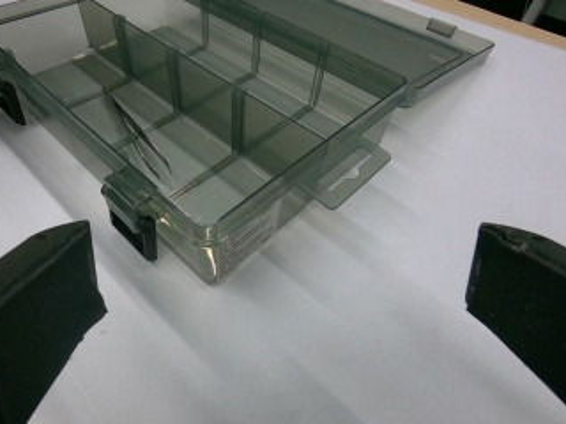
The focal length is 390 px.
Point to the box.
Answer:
(290,106)

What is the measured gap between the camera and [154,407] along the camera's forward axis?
12.2cm

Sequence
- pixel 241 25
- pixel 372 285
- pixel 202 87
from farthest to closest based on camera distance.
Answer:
pixel 241 25 → pixel 202 87 → pixel 372 285

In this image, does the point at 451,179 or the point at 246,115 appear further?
the point at 451,179

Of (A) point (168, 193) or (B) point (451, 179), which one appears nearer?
(A) point (168, 193)

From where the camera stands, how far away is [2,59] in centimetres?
17.3

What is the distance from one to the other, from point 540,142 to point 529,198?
2.02 inches

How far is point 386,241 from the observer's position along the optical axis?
0.177 meters

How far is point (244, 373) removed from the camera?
0.435 feet

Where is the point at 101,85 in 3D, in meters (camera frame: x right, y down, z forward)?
(-0.112, -0.078, 0.227)

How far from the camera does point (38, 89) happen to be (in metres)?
0.158

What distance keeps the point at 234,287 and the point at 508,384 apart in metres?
0.104

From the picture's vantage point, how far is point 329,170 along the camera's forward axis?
15.2 cm

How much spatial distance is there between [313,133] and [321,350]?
83 mm

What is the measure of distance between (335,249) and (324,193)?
0.117ft

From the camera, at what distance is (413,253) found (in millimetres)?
174

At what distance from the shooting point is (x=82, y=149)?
16.7 centimetres

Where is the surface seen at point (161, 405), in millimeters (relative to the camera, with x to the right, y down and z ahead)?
(-40, 64, 123)
